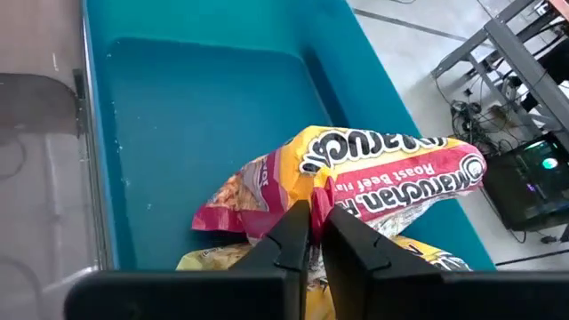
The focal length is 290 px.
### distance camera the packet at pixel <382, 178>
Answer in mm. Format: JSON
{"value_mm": 123}

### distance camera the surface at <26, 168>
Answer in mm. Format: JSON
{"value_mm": 147}

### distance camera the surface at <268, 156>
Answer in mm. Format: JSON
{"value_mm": 129}

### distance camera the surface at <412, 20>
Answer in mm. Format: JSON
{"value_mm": 2695}

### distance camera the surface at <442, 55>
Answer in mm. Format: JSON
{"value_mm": 2619}

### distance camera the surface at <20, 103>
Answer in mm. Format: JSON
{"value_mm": 159}

